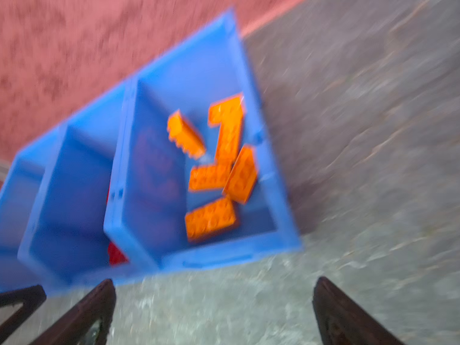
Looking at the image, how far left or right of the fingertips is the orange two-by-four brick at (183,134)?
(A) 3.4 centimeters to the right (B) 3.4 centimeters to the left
B

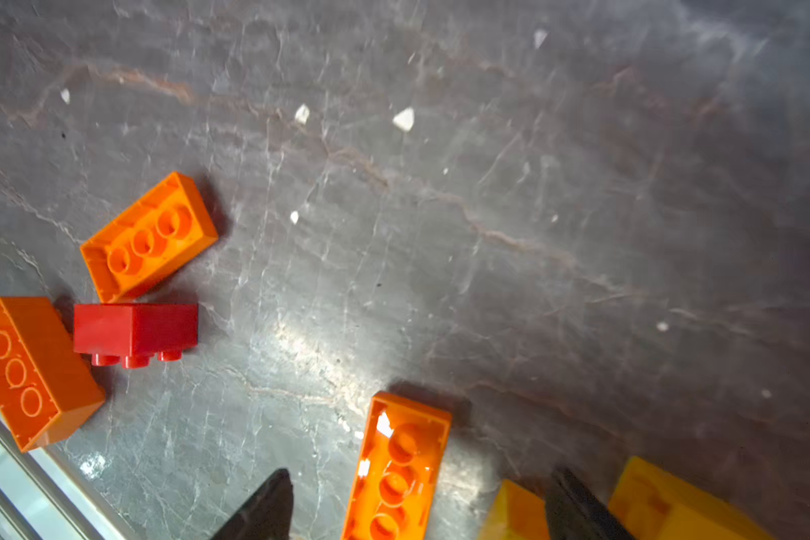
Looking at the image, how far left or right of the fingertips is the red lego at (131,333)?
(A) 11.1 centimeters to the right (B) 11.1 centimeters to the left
B

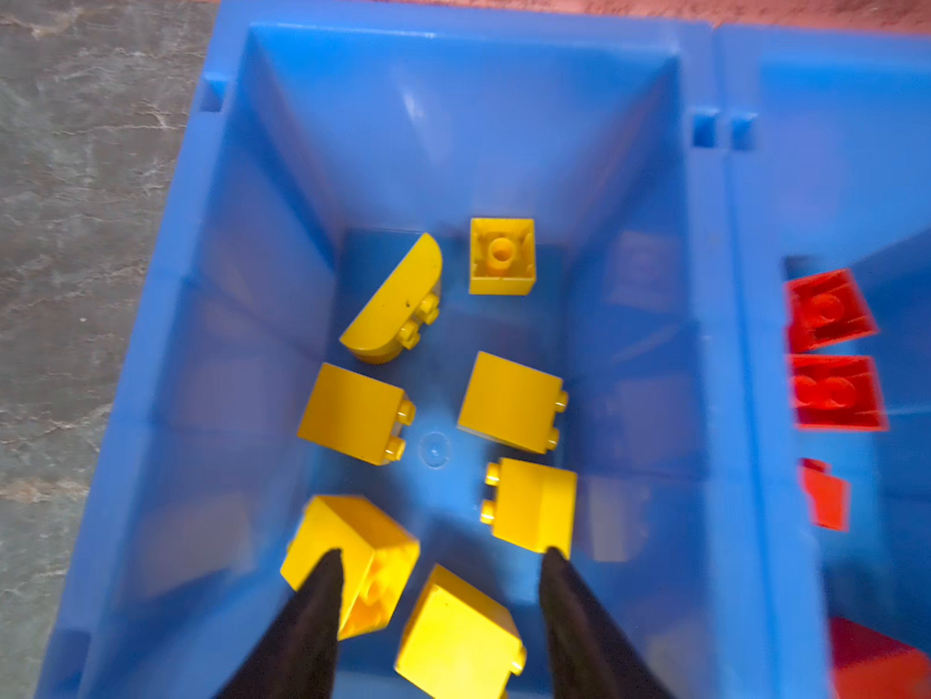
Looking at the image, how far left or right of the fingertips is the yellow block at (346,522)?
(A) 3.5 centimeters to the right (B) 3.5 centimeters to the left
B

